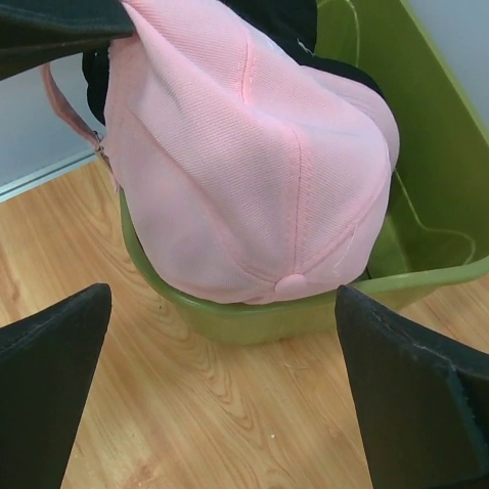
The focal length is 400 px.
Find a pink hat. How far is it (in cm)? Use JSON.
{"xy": [252, 158], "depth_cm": 15.2}
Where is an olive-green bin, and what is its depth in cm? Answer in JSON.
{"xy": [456, 215], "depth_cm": 33.5}
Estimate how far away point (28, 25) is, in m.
0.110
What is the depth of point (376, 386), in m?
0.108
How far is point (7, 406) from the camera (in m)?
0.085
